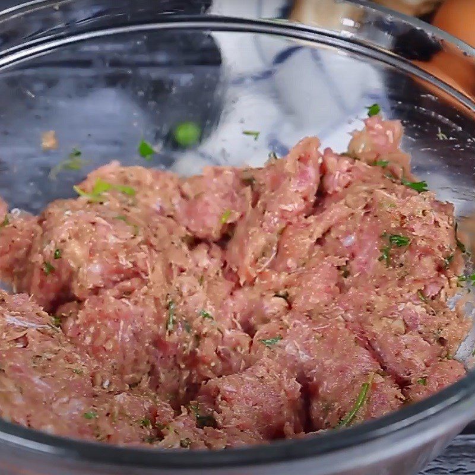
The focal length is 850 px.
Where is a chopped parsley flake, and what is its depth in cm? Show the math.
Pixel: (102, 190)
Endpoints: (76, 192), (133, 188)
Apparent span = sqrt((133 - 76)^2 + (192 - 188)^2) = 57 px
True span: about 2.5 cm
Depth = focal length * true span / apparent span = 850 * 2.5 / 57 = 37.3 cm
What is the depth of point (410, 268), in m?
0.34
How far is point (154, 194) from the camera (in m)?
0.38
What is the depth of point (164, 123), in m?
0.42
